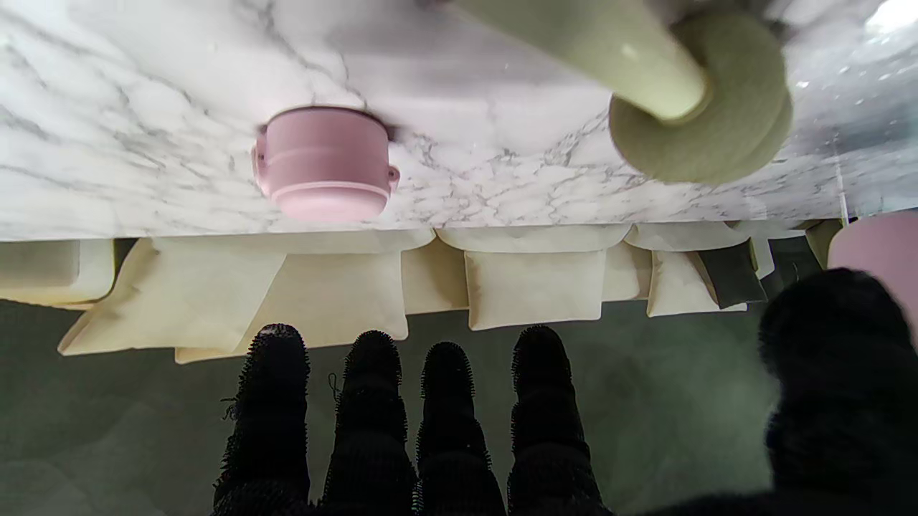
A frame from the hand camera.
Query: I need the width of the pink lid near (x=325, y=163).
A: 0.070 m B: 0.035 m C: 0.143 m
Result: A
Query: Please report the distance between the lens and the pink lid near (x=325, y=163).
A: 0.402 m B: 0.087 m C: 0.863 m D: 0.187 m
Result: D
